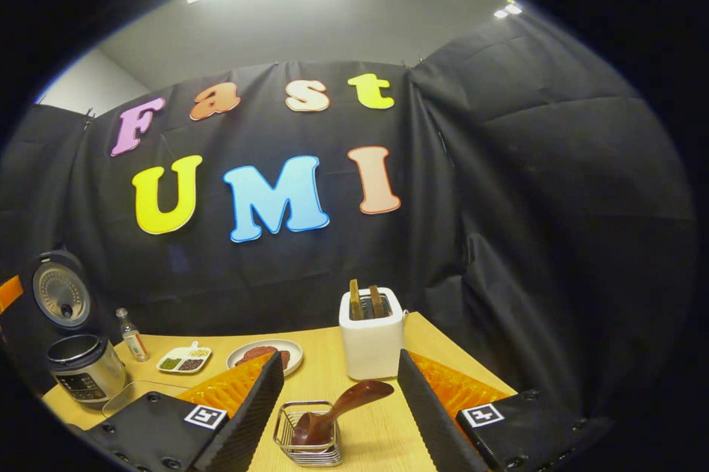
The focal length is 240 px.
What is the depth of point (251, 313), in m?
0.817
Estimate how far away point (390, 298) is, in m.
0.517
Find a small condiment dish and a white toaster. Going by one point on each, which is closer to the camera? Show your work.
Small condiment dish: pixel (183, 358), depth ≈ 52.6 cm
White toaster: pixel (372, 338), depth ≈ 41.6 cm
Comparison: 41.6 < 52.6
Answer: white toaster
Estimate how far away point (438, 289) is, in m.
0.939
